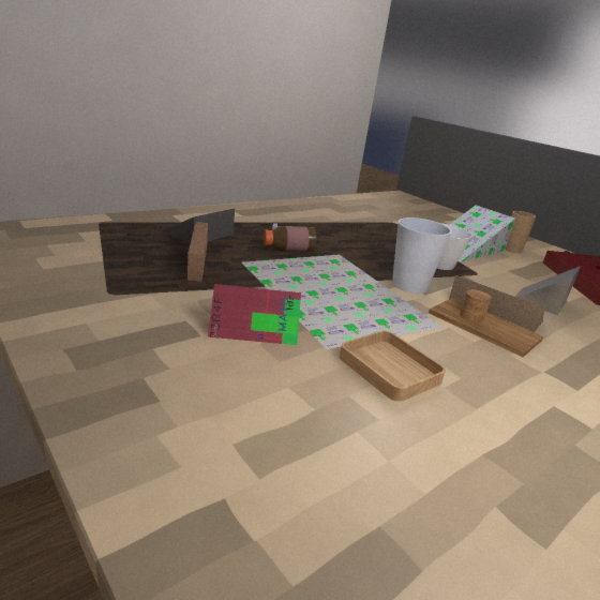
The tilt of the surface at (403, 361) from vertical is 89°.
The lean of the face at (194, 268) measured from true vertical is 0°.
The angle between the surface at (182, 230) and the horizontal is 90°.
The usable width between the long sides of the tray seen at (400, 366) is 0.09 m.
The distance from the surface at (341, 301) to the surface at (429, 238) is 0.18 m.
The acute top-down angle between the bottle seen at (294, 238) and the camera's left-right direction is 16°.
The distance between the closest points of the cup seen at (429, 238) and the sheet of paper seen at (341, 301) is 0.02 m.
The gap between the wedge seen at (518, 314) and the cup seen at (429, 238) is 0.03 m.
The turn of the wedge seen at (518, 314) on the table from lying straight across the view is 39°.
